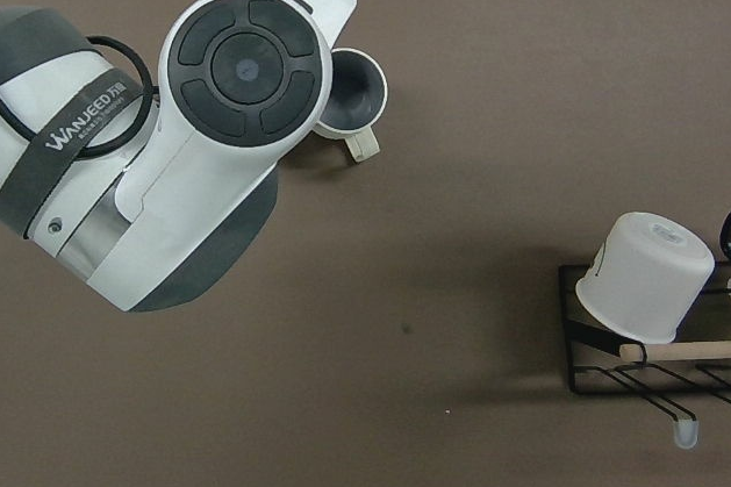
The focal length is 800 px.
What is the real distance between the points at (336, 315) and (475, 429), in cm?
18.1
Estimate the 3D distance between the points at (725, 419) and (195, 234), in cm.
71.7
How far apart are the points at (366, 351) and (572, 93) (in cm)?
35.2
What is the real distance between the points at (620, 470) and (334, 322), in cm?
32.6
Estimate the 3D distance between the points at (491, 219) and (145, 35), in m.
0.42
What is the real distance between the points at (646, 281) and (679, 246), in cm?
4.6
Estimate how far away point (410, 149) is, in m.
0.85
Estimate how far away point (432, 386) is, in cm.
82.8
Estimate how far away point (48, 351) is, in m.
0.84
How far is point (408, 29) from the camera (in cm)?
87.3
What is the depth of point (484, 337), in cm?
83.5
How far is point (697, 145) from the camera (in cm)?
85.1
